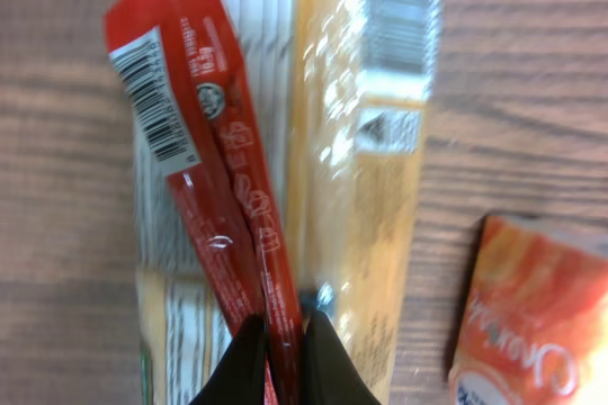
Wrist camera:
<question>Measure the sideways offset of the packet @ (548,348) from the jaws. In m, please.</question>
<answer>0.075m right</answer>
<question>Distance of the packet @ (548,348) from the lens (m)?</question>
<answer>0.099m</answer>
